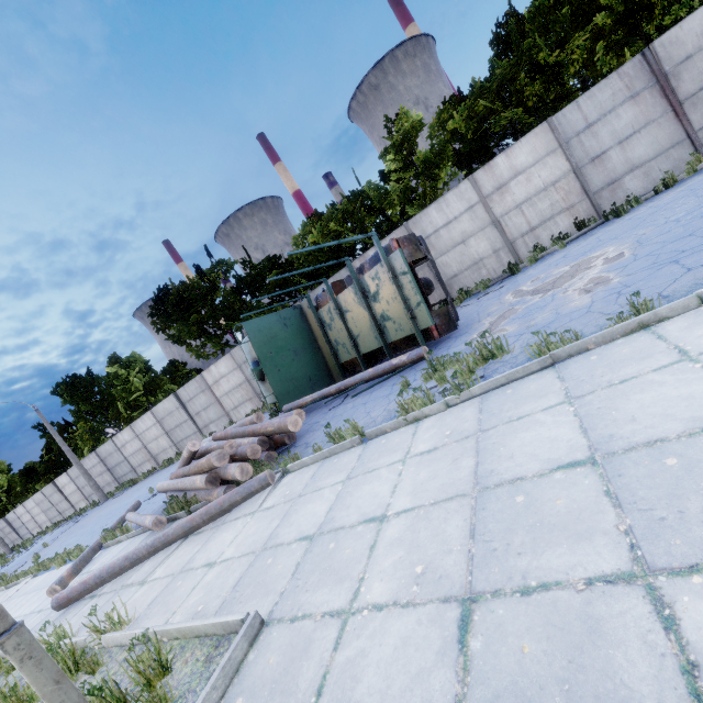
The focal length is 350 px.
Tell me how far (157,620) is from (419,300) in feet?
24.1

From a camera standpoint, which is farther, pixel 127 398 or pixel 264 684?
pixel 127 398

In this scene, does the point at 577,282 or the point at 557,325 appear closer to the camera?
the point at 557,325

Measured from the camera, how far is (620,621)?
169cm

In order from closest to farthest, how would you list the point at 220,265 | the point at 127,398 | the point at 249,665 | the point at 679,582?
the point at 679,582
the point at 249,665
the point at 220,265
the point at 127,398

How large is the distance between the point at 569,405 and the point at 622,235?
23.8 ft

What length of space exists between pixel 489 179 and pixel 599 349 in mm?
10453

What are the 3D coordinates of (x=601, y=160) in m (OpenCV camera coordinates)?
(8.03, -6.12, 11.29)

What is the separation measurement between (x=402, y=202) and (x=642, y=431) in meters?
14.5

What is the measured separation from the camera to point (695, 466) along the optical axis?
217 centimetres

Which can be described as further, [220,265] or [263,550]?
[220,265]

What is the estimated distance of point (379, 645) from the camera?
2.33 metres

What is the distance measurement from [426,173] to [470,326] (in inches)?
332

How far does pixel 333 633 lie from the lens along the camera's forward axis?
2.64 m

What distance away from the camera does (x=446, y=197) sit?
42.7 ft

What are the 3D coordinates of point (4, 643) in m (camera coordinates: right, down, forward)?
(-2.57, 2.16, 2.60)

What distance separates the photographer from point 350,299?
10.6 meters

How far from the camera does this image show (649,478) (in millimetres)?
2279

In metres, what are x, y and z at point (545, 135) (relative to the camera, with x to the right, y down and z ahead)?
(6.33, -7.05, 11.48)

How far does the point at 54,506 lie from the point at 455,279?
41.1m

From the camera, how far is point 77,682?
4.22 meters

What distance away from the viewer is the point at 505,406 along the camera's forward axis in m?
4.21

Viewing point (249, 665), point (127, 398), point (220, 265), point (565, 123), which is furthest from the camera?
point (127, 398)
